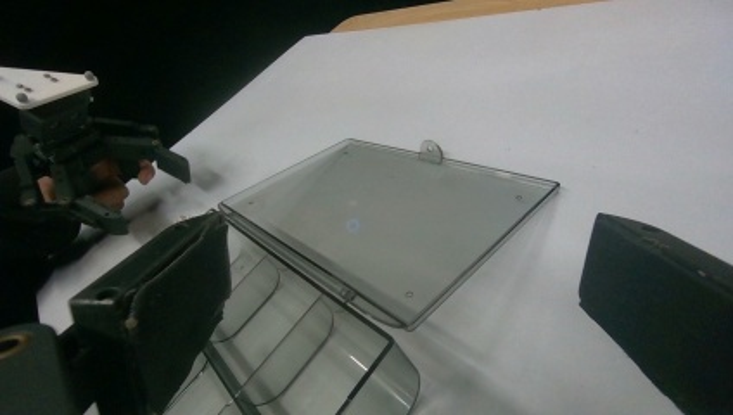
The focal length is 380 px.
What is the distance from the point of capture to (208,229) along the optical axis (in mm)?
77

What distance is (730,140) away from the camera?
0.181 m

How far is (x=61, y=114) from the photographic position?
31.5 cm

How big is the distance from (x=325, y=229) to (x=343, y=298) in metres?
0.112

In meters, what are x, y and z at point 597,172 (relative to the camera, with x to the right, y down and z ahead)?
(0.125, -0.019, 0.202)

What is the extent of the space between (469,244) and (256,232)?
0.394 ft

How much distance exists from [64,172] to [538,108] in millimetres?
375

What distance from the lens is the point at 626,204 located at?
0.181 m

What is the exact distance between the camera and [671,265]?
0.228 ft

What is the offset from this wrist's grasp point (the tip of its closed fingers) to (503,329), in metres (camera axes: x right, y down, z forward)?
(0.052, 0.048, 0.054)

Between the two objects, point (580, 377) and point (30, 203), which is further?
point (30, 203)

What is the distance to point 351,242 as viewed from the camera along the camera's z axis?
245 mm

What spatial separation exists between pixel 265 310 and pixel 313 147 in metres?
0.172

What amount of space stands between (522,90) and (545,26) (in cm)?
9.4

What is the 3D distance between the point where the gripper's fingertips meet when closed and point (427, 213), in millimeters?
126

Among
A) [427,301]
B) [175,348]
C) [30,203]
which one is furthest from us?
[30,203]

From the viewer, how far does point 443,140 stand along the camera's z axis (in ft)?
0.913

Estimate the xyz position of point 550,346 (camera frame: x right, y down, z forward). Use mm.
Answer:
(76, 57, 153)

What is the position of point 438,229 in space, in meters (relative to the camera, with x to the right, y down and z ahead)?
(0.043, 0.013, 0.222)

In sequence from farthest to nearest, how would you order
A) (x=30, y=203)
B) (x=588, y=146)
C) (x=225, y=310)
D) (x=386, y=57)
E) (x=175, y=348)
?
(x=386, y=57) → (x=30, y=203) → (x=225, y=310) → (x=588, y=146) → (x=175, y=348)

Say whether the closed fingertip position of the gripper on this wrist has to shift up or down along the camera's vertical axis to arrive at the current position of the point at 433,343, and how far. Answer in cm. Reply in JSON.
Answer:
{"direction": "down", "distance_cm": 5.7}

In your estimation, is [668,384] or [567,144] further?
[567,144]

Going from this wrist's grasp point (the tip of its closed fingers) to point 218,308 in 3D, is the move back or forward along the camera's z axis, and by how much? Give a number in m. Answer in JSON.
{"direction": "back", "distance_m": 0.032}

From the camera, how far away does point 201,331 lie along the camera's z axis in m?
0.073

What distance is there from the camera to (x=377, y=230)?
0.243 metres

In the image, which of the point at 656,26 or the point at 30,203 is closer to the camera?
the point at 656,26

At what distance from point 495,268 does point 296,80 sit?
405mm
